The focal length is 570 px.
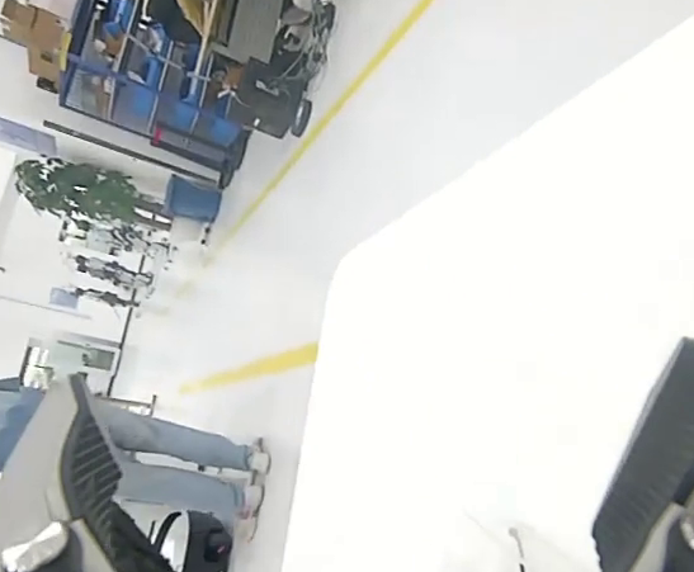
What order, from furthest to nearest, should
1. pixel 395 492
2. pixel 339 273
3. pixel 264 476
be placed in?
1. pixel 264 476
2. pixel 339 273
3. pixel 395 492

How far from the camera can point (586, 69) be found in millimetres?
1478

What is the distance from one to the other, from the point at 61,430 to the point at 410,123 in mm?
2384

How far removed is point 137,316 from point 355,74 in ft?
15.347

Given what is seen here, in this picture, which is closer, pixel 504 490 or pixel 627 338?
pixel 627 338

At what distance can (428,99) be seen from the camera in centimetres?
227.0

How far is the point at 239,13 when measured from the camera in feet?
12.815

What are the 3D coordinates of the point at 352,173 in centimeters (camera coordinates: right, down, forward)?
(3.0, -52.4, 280.2)

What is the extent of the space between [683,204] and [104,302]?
7090 mm

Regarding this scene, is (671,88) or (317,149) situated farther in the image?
(317,149)

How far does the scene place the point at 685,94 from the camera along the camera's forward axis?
12.99 inches

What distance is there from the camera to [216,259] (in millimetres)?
5060

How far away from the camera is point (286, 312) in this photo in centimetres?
305.9

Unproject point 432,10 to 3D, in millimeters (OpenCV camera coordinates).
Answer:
(368, -1154, 2517)

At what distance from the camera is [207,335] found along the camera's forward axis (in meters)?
4.565

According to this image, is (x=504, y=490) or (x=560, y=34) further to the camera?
(x=560, y=34)

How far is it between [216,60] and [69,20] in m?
1.442

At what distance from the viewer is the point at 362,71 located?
3.078 meters

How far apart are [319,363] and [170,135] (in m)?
5.101

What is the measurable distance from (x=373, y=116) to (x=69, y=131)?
3.587 m

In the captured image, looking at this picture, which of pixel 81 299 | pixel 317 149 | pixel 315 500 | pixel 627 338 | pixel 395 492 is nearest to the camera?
pixel 627 338

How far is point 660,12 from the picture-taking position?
131.0 centimetres

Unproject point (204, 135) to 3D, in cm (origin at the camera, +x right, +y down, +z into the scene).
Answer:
(-126.8, -131.6, 526.1)
